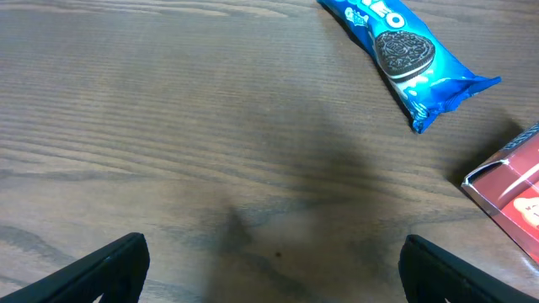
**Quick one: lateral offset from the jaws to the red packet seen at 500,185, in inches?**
4.9 in to the right.

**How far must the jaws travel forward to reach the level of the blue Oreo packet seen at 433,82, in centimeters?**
About 11.3 cm.

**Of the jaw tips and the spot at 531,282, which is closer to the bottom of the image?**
The spot at 531,282.

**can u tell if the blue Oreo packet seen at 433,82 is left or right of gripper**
Right.

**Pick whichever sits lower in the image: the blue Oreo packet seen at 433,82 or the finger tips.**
The finger tips.

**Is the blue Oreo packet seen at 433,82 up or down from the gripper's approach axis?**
Up.

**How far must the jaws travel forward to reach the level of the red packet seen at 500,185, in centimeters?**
About 5.3 cm.

